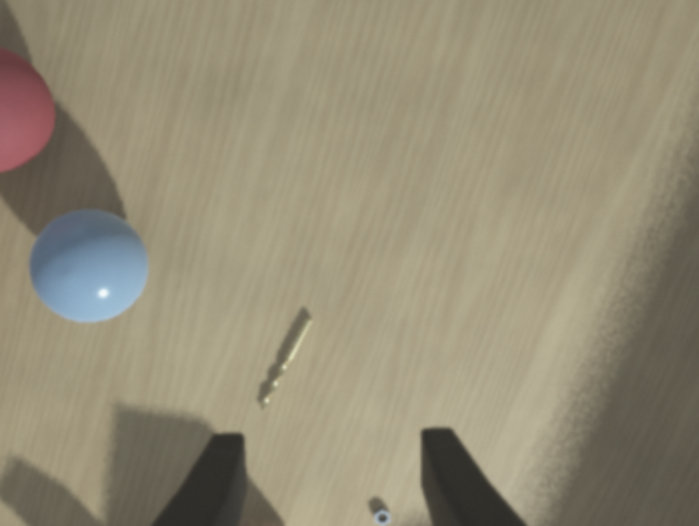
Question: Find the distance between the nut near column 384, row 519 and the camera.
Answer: ~41.6 cm

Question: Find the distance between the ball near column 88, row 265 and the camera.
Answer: ~31.7 cm

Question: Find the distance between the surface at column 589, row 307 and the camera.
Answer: ~39.7 cm

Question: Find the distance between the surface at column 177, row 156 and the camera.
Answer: ~36.8 cm

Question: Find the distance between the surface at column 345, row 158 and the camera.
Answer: ~37.3 cm

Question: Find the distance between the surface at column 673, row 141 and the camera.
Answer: ~38.0 cm

